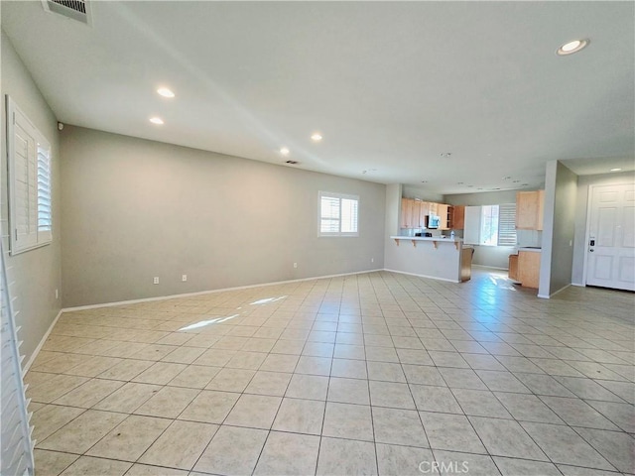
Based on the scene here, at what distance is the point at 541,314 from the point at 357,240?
13.9ft

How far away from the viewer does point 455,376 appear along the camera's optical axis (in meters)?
2.35

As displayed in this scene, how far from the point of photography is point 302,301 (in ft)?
15.0

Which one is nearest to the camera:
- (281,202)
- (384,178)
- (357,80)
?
(357,80)

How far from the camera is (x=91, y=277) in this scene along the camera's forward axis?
3947 millimetres

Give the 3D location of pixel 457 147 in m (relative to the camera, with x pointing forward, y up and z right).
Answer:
(4.27, 1.49, 2.30)

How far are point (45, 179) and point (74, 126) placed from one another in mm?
1343

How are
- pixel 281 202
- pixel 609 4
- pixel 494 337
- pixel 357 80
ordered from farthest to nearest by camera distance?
pixel 281 202 > pixel 494 337 > pixel 357 80 > pixel 609 4

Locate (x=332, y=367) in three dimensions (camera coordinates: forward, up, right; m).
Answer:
(2.47, -1.23, 0.15)

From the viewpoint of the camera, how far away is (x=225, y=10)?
167 cm

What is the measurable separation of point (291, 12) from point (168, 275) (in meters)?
4.32

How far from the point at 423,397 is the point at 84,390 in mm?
2687

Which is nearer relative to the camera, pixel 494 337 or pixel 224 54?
pixel 224 54

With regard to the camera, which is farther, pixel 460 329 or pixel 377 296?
pixel 377 296

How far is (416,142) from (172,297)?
486cm

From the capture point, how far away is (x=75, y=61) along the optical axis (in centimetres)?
228

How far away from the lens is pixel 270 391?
6.88 ft

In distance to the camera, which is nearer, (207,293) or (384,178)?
(207,293)

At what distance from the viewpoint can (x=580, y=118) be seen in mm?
3104

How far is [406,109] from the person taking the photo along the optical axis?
9.77 ft

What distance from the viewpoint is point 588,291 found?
5809mm

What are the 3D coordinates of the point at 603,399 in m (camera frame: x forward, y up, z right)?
(2.07, -1.28, 2.28)

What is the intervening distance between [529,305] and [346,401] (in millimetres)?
4338
